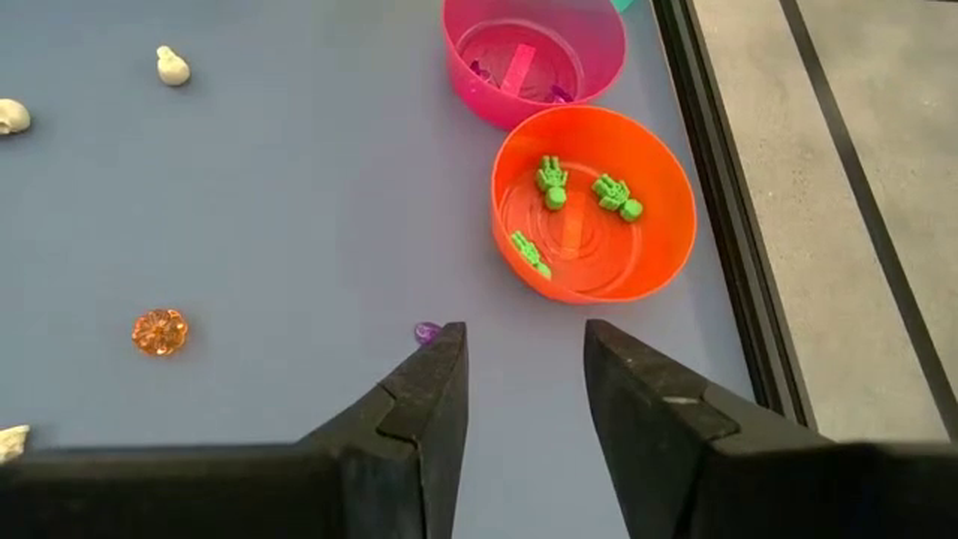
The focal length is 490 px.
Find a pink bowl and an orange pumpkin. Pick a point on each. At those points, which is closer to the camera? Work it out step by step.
Pink bowl: pixel (494, 90), depth ≈ 28.4 cm
Orange pumpkin: pixel (159, 330), depth ≈ 24.0 cm
Comparison: 24.0 < 28.4
Closer: orange pumpkin
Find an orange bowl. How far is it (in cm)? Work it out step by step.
Location: (657, 238)
Edges: (493, 208), (693, 199)
Size in pixels = √((693 - 493)² + (208 - 199)²) = 200 px
Actual size ≈ 11.4 cm
Depth = focal length × actual size / size in pixels = 490 × 11.4 / 200 = 27.9 cm
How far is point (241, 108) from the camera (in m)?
0.292
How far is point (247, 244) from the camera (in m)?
0.266
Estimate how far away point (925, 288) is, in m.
1.364
